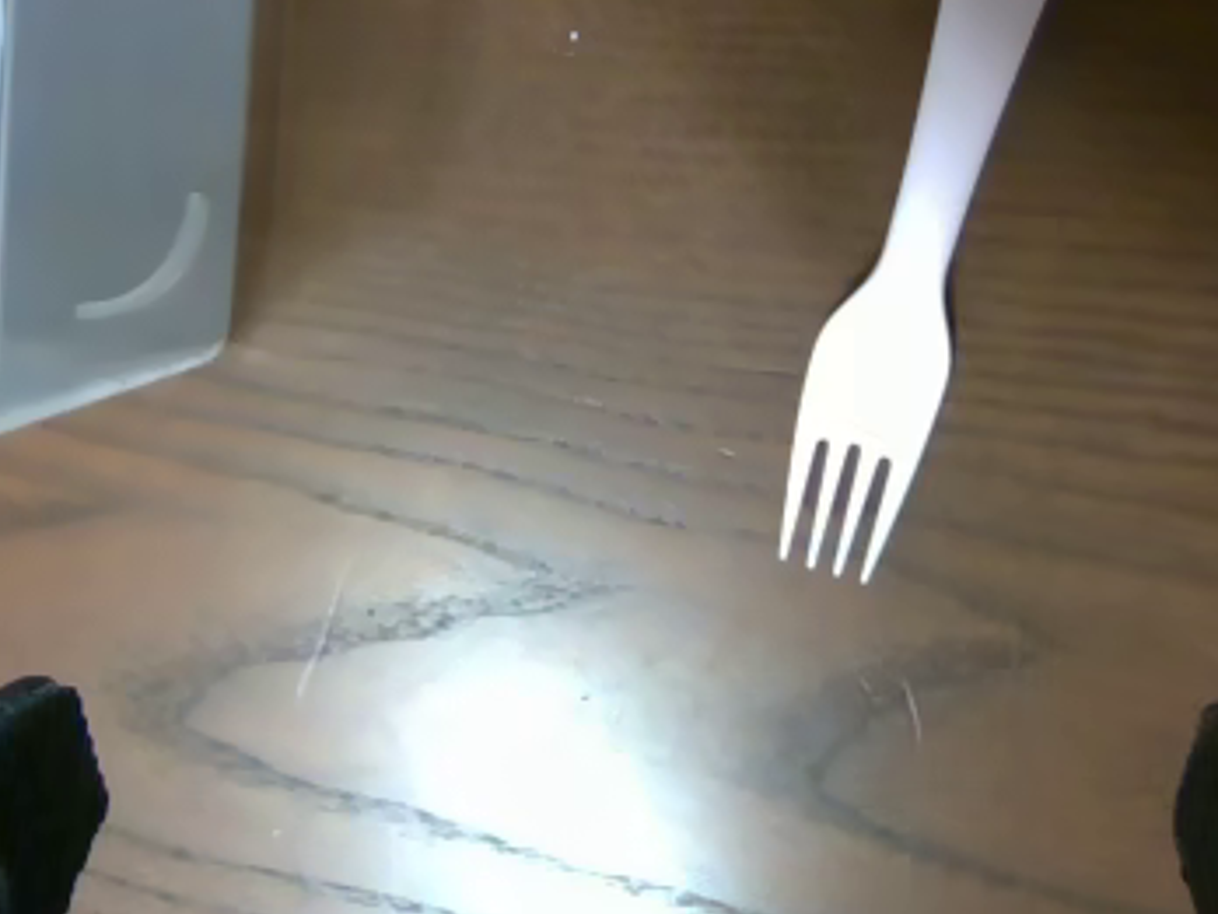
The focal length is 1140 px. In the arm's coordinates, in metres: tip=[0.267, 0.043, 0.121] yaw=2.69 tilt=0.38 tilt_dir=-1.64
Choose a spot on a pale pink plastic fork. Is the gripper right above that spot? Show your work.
Pale pink plastic fork: at (929, 271)
Where the gripper would land: (721, 495)
Error right in the image ~ 0.039 m
Error up in the image ~ 0.044 m
Image right, in the arm's axes = (cos(yaw), sin(yaw)) = (cos(2.69), sin(2.69)) = (-0.900, 0.436)
Image up, in the arm's axes = (-sin(yaw), cos(yaw)) = (-0.436, -0.900)
Move = error right * image right + error up * image up = 0.039 * (-0.900, 0.436) + 0.044 * (-0.436, -0.900) = (-0.054, -0.023) m
Target = tip + move = (0.267, 0.043) + (-0.054, -0.023) = (0.213, 0.020) m
Length of the move = sqrt((-0.054)**2 + (-0.023)**2) = 0.059 m
Lined up (within 0.02 m)? 0.059 >= 0.02, so no
